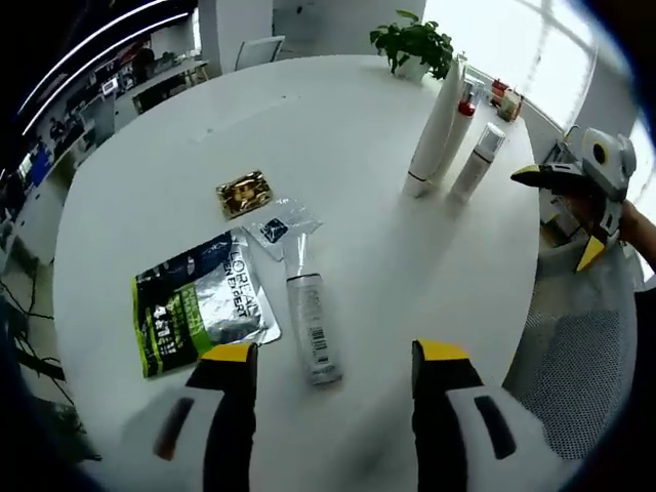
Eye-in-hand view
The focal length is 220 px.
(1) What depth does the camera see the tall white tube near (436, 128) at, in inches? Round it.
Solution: 7 inches
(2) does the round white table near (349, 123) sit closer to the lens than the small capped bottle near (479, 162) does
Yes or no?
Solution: no
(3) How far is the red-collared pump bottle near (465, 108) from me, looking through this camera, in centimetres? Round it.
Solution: 17 centimetres
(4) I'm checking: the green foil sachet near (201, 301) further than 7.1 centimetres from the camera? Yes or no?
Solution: yes
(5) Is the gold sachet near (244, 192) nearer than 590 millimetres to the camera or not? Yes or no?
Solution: yes
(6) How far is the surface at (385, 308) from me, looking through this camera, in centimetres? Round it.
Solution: 19 centimetres
